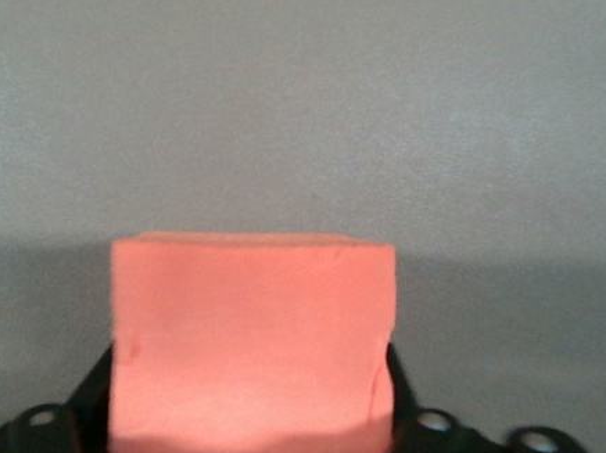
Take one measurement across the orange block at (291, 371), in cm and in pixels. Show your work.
Physical size ~ 5.9 cm
Edges: (113, 370), (388, 372)
Size in pixels = sqrt((388 - 113)**2 + (372 - 370)**2) = 275 px
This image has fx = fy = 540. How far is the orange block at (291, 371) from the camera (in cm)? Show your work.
Distance from the camera = focal length * physical size / size in pixels = 540 * 5.9 / 275 = 11.6 cm
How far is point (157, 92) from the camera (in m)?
0.17
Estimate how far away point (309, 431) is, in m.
0.12
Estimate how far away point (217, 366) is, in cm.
11.4
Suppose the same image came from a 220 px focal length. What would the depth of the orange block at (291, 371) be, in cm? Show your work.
Distance from the camera = focal length * physical size / size in pixels = 220 * 5.9 / 275 = 4.7 cm
